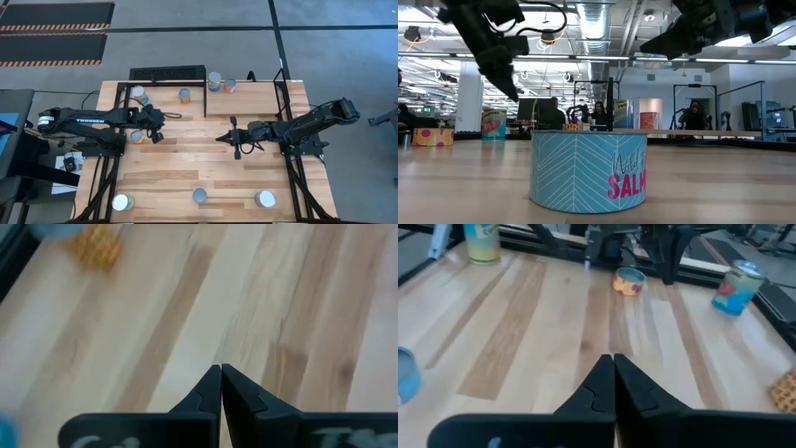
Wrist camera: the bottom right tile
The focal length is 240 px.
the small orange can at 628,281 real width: 6.4 centimetres.
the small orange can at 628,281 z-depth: 49.9 centimetres.
